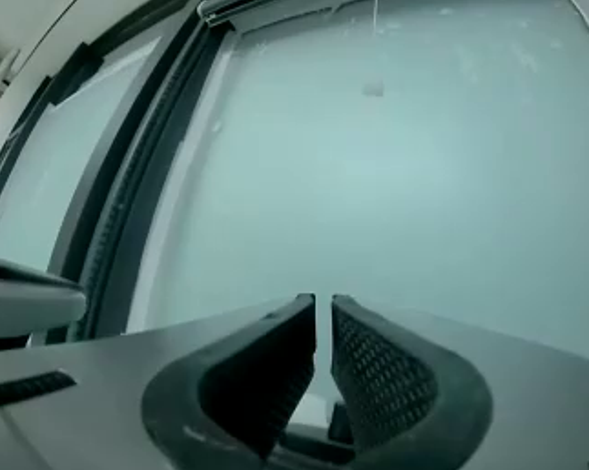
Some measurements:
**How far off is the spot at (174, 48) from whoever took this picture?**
Looks like 49.9 centimeters.

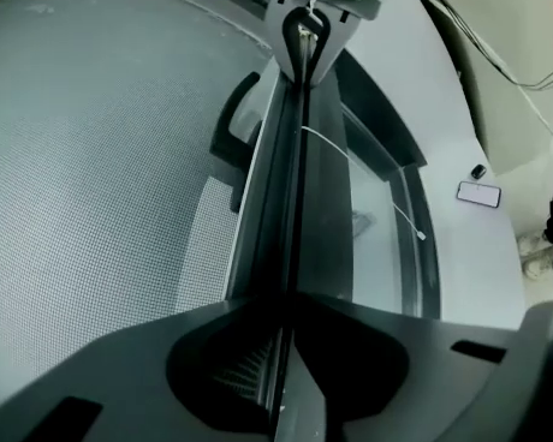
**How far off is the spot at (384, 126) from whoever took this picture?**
Looks like 54.7 centimeters.

